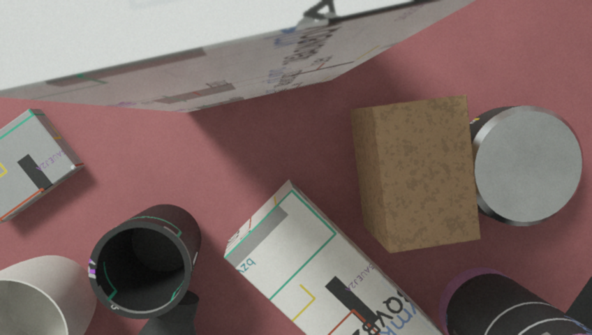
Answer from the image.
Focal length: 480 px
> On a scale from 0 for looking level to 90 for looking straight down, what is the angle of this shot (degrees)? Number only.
83
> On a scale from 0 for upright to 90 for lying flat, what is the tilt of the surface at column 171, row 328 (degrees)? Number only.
65
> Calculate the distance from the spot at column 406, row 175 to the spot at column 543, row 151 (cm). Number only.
11.6
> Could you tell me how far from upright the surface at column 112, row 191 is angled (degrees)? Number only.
90
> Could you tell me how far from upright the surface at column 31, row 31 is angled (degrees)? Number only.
90
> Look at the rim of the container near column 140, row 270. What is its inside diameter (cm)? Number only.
5.1
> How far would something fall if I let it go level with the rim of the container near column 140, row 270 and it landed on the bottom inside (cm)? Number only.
7.0
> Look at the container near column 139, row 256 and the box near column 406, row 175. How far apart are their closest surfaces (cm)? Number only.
11.8
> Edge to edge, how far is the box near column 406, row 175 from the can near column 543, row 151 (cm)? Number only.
1.4
